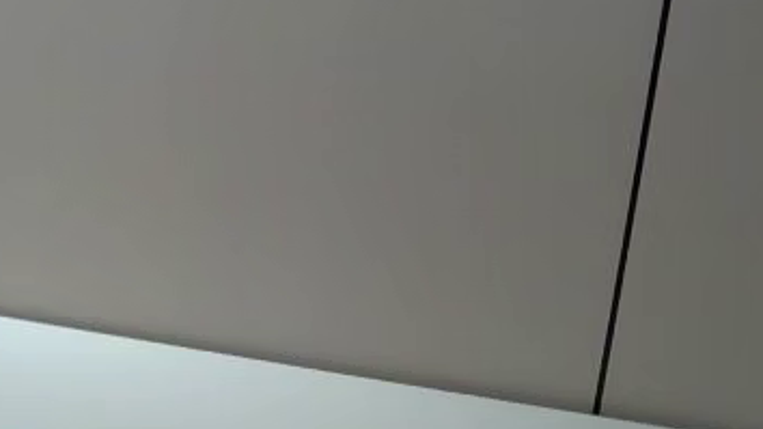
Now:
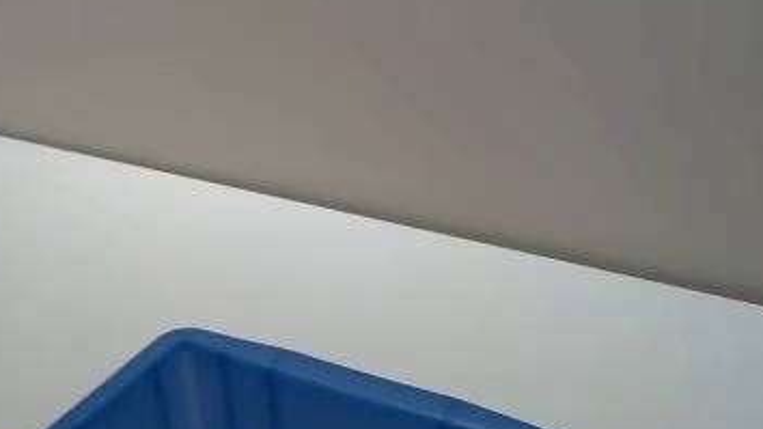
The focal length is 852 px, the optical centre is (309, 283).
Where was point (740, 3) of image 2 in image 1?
[378, 151]
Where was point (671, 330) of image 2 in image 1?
[351, 412]
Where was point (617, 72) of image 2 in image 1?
[295, 203]
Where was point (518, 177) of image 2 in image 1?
[226, 292]
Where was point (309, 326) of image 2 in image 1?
out of view
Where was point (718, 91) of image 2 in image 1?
[371, 218]
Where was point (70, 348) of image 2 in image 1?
out of view
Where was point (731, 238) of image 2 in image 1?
[396, 333]
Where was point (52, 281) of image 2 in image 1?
out of view
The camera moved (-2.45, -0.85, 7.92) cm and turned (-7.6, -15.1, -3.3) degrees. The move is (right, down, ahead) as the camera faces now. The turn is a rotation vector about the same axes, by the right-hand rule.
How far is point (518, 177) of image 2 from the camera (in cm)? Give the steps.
Same point in image 1: (226, 292)
Lens distortion: small
Corrected for the turn = (226, 292) rotated by (7.6, 15.1, 3.3) degrees = (456, 179)
Shift in x = 456 - 518 = -62 px
Pixels from centre = 456 - 309 = 147 px
Depth = (focal length * move right - pixels from centre * move ahead) / shift = (852 * (-2.45) - 147 * 7.92) / (-62) = (-2087.4 - 1164.24) / (-62) = -3251.64 / (-62) = 52.4 cm
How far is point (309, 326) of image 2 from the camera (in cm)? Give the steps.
Same point in image 1: out of view, so can't triangulate
Depth ~ 47.2 cm
